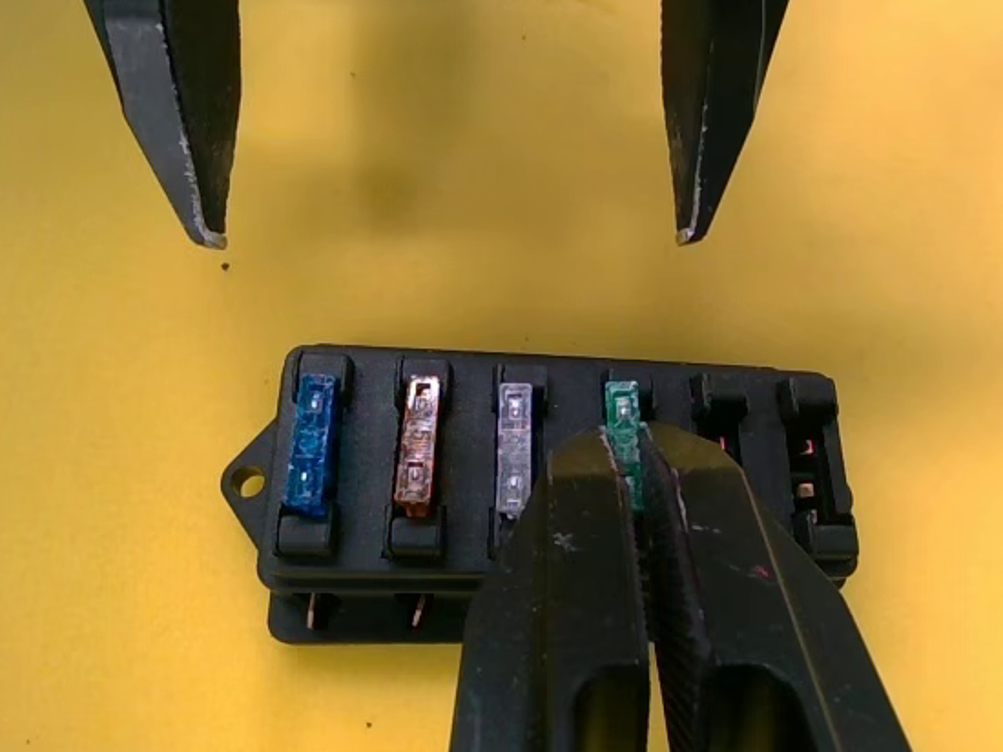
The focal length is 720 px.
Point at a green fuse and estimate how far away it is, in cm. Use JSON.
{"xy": [620, 411], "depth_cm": 11.4}
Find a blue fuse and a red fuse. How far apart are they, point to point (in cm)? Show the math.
Blue fuse: at (312, 444), depth: about 10.8 cm
Red fuse: at (422, 411), depth: about 11.3 cm
Gap in the image plane: about 1.6 cm
Depth gap = 11.3 - 10.8 = 0.5 cm
Distance = sqrt(gap in the image plane^2 + depth gap^2) = sqrt(1.6^2 + 0.5^2) = 1.7 cm
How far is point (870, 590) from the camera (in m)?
0.13
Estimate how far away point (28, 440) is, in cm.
12.4
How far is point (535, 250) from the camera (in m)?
0.15
